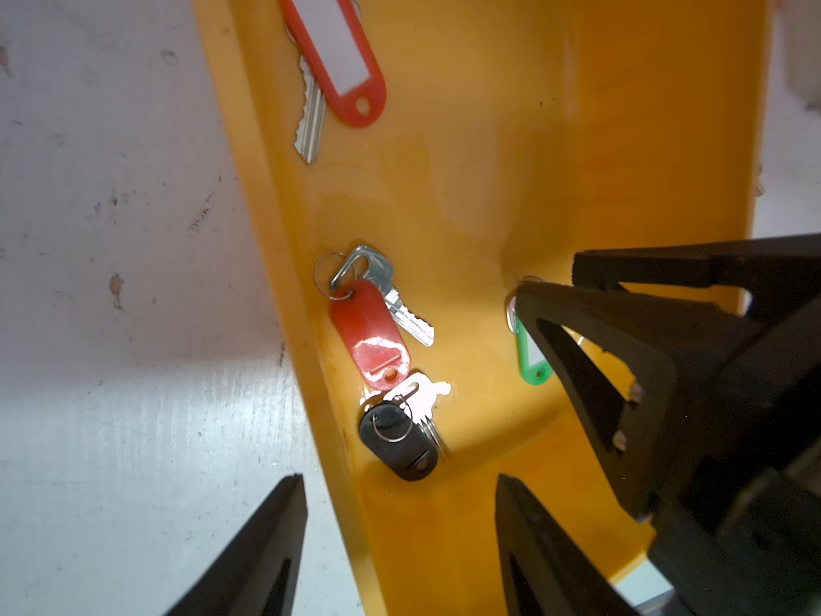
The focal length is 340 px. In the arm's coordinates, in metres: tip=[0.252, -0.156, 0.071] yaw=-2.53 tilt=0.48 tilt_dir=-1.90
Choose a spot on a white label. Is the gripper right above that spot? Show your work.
White label: pixel (343, 69)
Where the gripper would land: (345, 403)
Error right in the image ≈ 0.002 m
Error up in the image ≈ 0.120 m
Image right, in the arm's axes = (cos(yaw), sin(yaw)) = (cos(-2.53), sin(-2.53)) = (-0.819, -0.574)
Image up, in the arm's axes = (-sin(yaw), cos(yaw)) = (0.574, -0.819)
Move = error right * image right + error up * image up = 0.002 * (-0.819, -0.574) + 0.120 * (0.574, -0.819) = (0.067, -0.099) m
New position = tip + move = (0.252, -0.156) + (0.067, -0.099) = (0.319, -0.255) m
Distance to move = sqrt(0.067^2 + (-0.099)^2) = 0.120 m
Lined up (within 0.02 m)? 0.120 >= 0.02, so no
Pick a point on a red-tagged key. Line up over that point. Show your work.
Red-tagged key: pixel (363, 322)
Where the gripper would land: (345, 403)
Error right in the image ≈ 0.007 m
Error up in the image ≈ 0.034 m
Image right, in the arm's axes = (cos(yaw), sin(yaw)) = (cos(-2.53), sin(-2.53)) = (-0.819, -0.574)
Image up, in the arm's axes = (-sin(yaw), cos(yaw)) = (0.574, -0.819)
Move = error right * image right + error up * image up = 0.007 * (-0.819, -0.574) + 0.034 * (0.574, -0.819) = (0.014, -0.032) m
New position = tip + move = (0.252, -0.156) + (0.014, -0.032) = (0.266, -0.188) m
Distance to move = sqrt(0.014^2 + (-0.032)^2) = 0.035 m
Lined up to begin with (within 0.02 m)? 0.035 >= 0.02, so no
